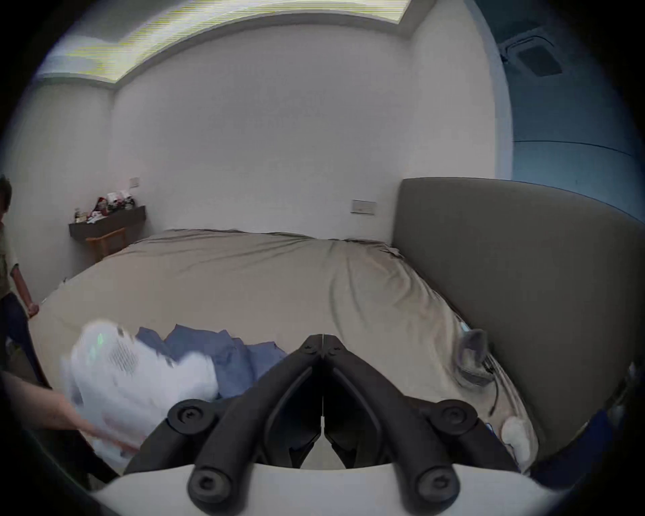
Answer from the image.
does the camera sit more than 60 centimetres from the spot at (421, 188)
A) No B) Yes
B) Yes
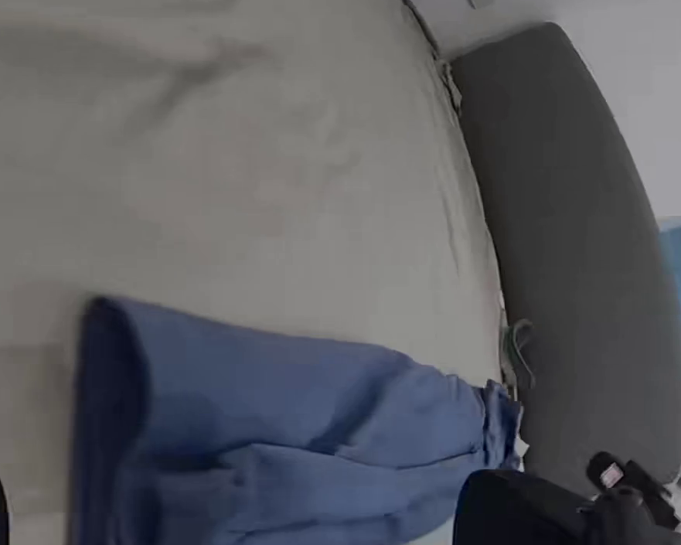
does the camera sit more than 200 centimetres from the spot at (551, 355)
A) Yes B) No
B) No
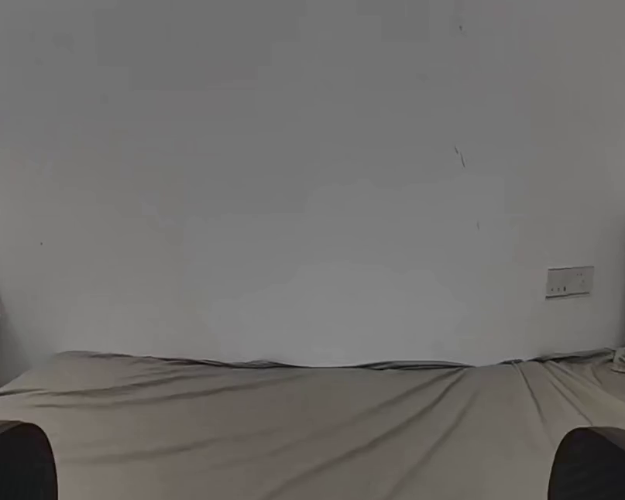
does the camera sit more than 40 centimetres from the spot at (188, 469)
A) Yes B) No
A) Yes
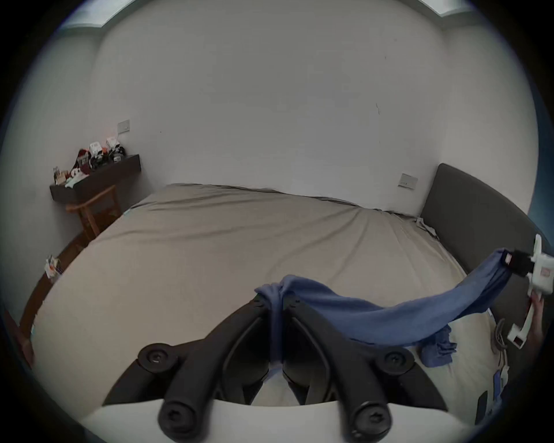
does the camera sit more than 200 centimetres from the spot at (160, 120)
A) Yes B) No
B) No
